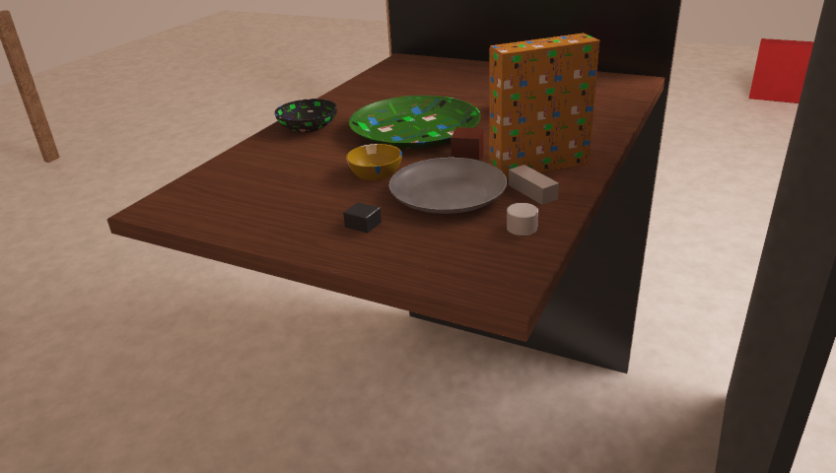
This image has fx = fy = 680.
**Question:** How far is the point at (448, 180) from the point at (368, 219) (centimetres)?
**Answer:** 20

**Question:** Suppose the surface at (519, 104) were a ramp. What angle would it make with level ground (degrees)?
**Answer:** 90

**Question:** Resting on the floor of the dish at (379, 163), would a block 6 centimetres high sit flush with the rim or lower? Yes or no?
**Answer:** No

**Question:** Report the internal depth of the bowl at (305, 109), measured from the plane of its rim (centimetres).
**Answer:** 4

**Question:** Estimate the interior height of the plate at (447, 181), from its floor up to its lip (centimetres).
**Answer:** 2

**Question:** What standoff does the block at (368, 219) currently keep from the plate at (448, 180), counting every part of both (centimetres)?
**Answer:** 4

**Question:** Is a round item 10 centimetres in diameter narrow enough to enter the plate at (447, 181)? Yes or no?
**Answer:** Yes

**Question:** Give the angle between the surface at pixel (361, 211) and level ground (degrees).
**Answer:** 2

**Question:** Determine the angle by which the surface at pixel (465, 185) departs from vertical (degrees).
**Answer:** 90

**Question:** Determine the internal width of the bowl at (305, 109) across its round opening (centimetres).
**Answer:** 12

